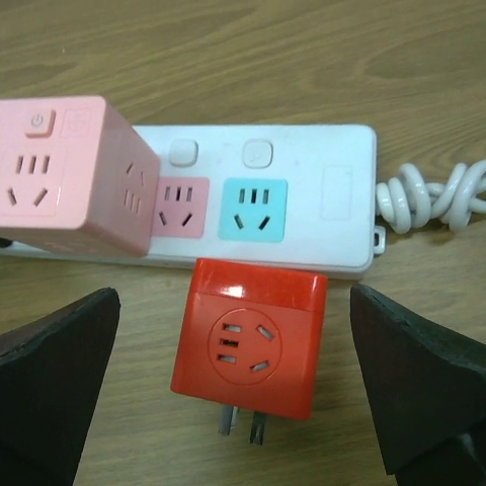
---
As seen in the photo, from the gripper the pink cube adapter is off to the left.
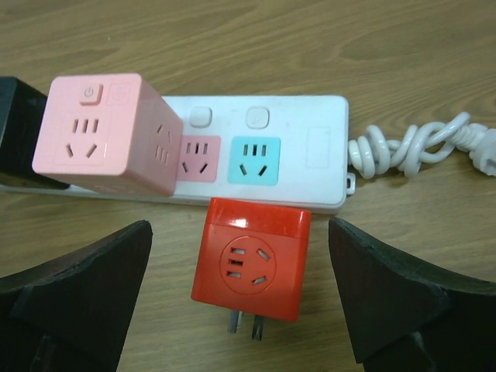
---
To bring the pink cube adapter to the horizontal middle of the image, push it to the right.
